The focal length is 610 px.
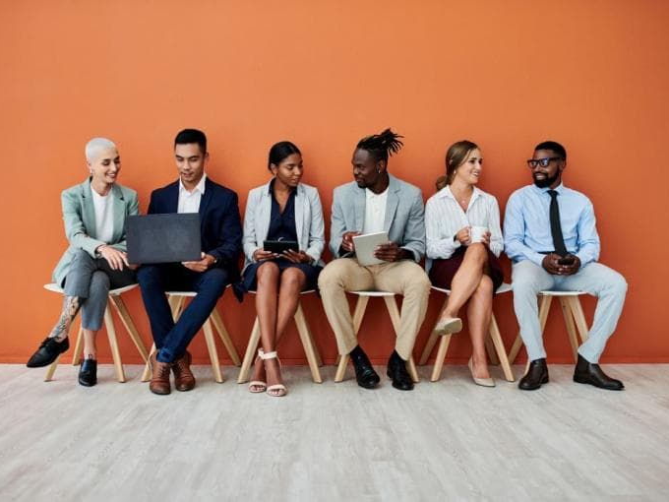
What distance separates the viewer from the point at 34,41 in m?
4.15

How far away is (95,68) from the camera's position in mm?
4154

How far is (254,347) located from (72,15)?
257 centimetres

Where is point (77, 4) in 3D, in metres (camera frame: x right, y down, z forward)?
(-1.74, -1.66, 4.14)

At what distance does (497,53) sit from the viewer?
4153 mm

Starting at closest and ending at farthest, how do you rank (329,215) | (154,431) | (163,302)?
1. (154,431)
2. (163,302)
3. (329,215)

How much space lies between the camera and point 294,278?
3616 millimetres

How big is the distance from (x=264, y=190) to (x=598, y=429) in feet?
7.75

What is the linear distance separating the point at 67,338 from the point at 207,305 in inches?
32.6

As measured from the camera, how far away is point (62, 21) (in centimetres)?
414

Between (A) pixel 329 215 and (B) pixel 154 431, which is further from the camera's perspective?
(A) pixel 329 215

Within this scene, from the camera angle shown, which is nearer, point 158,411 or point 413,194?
point 158,411

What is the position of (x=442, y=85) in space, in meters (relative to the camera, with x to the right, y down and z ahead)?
(0.74, -1.13, 4.16)

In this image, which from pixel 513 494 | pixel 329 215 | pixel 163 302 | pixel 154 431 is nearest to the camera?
pixel 513 494

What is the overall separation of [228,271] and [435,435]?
1.70 metres

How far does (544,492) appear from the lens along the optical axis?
212 cm

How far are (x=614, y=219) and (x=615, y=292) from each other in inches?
32.8

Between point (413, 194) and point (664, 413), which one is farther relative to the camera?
point (413, 194)

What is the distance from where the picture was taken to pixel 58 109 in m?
4.16

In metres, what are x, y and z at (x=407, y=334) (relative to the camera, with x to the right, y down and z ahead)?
(0.43, 0.49, 3.58)

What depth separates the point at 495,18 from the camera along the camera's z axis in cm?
414

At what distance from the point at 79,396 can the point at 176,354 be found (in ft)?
1.87

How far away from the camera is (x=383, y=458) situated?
2.46 meters
